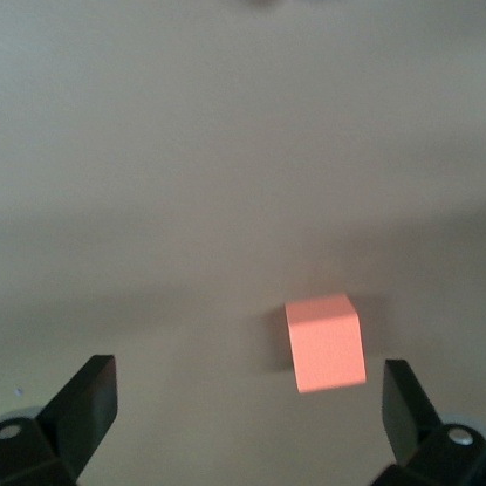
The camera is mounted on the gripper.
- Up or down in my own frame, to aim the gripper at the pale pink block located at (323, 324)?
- Down
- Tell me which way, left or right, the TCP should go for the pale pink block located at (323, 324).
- Right
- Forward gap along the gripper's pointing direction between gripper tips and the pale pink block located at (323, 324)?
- 21.2 centimeters
